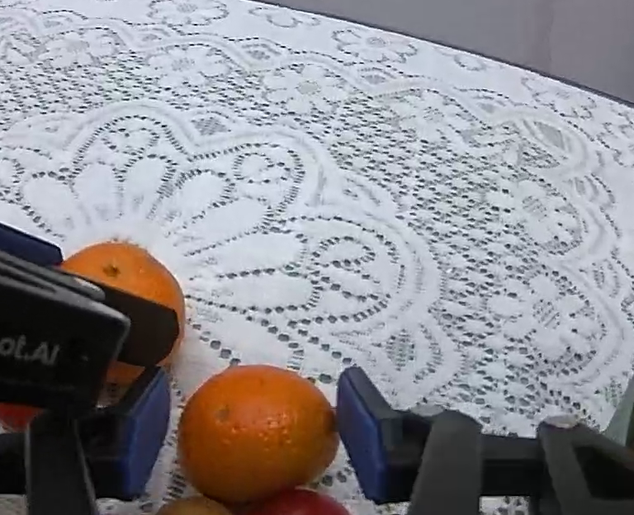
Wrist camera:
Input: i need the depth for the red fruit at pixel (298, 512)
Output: about 15.3 centimetres
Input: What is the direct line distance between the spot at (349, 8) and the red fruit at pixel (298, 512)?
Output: about 145.2 centimetres
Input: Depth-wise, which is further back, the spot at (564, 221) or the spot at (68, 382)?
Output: the spot at (564, 221)
